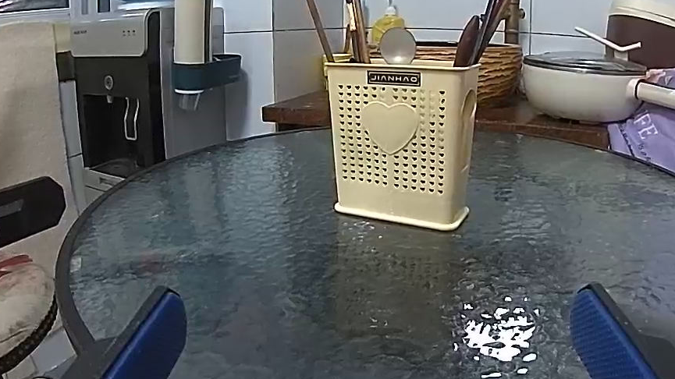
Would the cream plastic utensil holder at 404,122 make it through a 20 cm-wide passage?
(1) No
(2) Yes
2
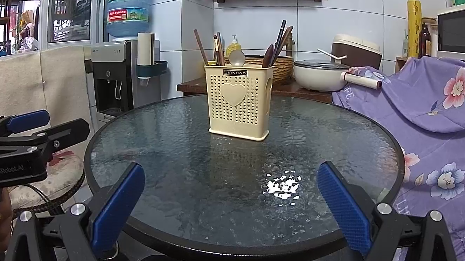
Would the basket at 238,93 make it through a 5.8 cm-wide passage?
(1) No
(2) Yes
1
